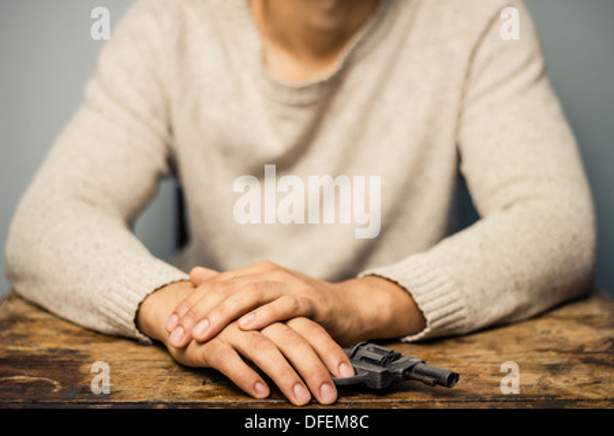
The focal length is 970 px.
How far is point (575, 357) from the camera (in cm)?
95.5
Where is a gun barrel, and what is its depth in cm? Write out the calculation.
Pixel: (434, 375)
Opposite edges: (411, 369), (457, 379)
Span in pixels = √((457 - 411)² + (379 - 369)²) = 47 px
True span ≈ 4.2 cm
Distance = focal length × true span / span in pixels = 970 × 4.2 / 47 = 86.7 cm
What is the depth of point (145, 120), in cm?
128.5
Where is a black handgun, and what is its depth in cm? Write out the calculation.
Pixel: (390, 368)
Opposite edges: (333, 378), (457, 376)
Span in pixels = √((457 - 333)² + (378 - 376)²) = 124 px
True span ≈ 11.1 cm
Distance = focal length × true span / span in pixels = 970 × 11.1 / 124 = 86.8 cm
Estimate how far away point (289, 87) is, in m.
1.28
